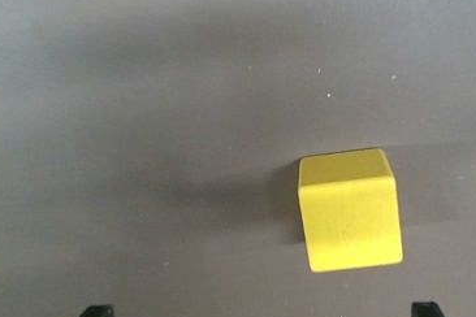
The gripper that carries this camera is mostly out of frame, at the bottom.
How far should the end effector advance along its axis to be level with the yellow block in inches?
3.7 inches

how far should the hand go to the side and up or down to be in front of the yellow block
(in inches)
right 1.5 inches, up 0.7 inches

